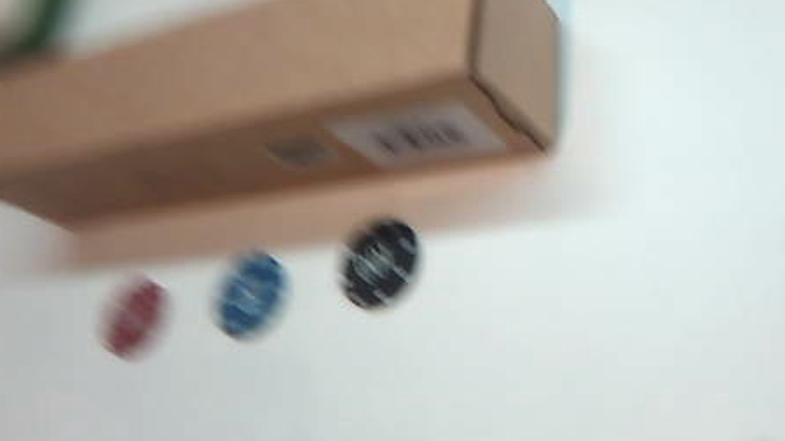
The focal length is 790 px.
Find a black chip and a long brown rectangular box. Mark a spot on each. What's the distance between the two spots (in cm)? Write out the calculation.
Black chip: at (379, 262), depth ~ 32.1 cm
Long brown rectangular box: at (271, 82), depth ~ 29.6 cm
Gap in the image plane ~ 7.8 cm
Depth gap = 32.1 - 29.6 = 2.5 cm
Distance = sqrt(gap in the image plane**2 + depth gap**2) = sqrt(7.8**2 + 2.5**2) = 8.2 cm
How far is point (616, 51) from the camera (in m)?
0.306
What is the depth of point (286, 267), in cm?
34.5
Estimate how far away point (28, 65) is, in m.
0.528
